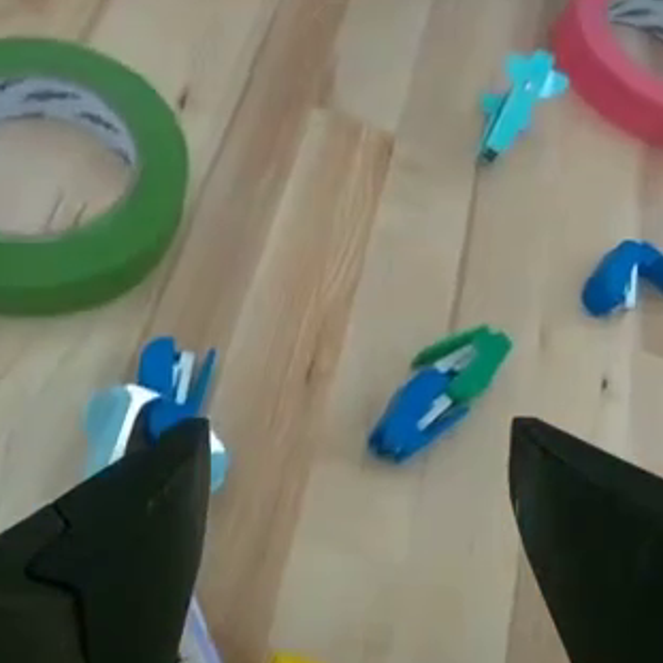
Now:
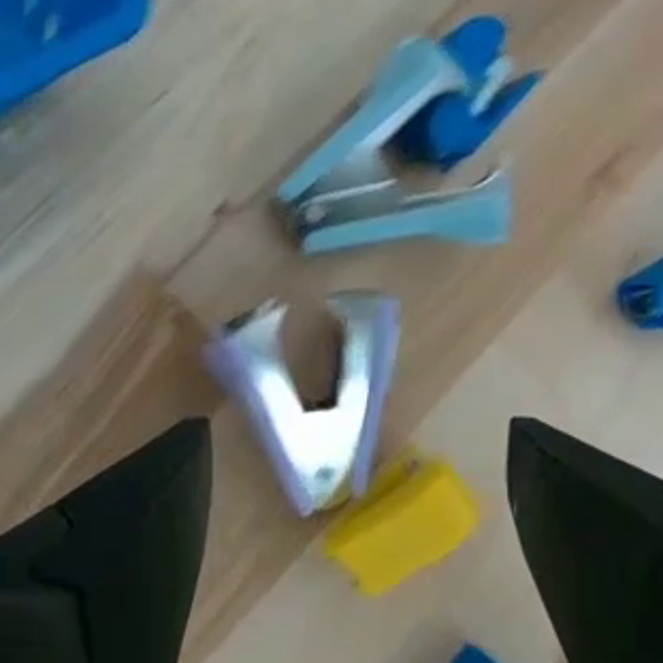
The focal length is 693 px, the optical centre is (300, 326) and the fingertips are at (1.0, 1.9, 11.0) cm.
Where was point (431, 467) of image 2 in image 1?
[282, 661]
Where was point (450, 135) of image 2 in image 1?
[169, 424]
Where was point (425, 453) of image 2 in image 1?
[284, 653]
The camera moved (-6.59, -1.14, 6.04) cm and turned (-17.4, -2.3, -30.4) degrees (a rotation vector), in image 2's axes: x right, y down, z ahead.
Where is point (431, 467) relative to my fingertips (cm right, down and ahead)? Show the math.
In image 1: (282, 661)
Lens distortion: small
With the camera's turn undone = (282, 661) rotated by (17.4, 2.3, 30.4) degrees = (209, 394)
Disparity in x = 209 - 431 = -222 px
Pixels from centre = 209 - 300 = -91 px
Depth = (focal length × move right - pixels from centre × move ahead) / disparity = (693 × (-6.59) - (-91) × 6.04) / (-222) = (-4566.87 - (-549.64)) / (-222) = -4017.23 / (-222) = 18.1 cm
Right of the camera = (x - centre x) × depth / focal length = (431 - 300) × 18.1 / 693 = 3.4 cm
Down from the camera = (y - centre y) × depth / focal length = (467 - 326) × 18.1 / 693 = 3.7 cm
Offset = (right, down, depth) - fingertips = (3.4, 3.7, 18.1) - (1.0, 1.9, 11.0) = (2.4, 1.8, 7.1) cm
Between the fingers? no
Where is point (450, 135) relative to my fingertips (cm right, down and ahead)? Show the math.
In image 1: (169, 424)
Lens distortion: small
With the camera's turn undone = (169, 424) rotated by (17.4, 2.3, 30.4) degrees = (218, 148)
Disparity in x = 218 - 450 = -232 px
Pixels from centre = 218 - 300 = -82 px
Depth = (focal length × move right - pixels from centre × move ahead) / disparity = (693 × (-6.59) - (-82) × 6.04) / (-232) = (-4566.87 - (-495.28)) / (-232) = -4071.59 / (-232) = 17.5 cm
Right of the camera = (x - centre x) × depth / focal length = (450 - 300) × 17.5 / 693 = 3.8 cm
Down from the camera = (y - centre y) × depth / focal length = (135 - 326) × 17.5 / 693 = -4.8 cm
Offset = (right, down, depth) - fingertips = (3.8, -4.8, 17.5) - (1.0, 1.9, 11.0) = (2.8, -6.7, 6.5) cm
Between the fingers? no
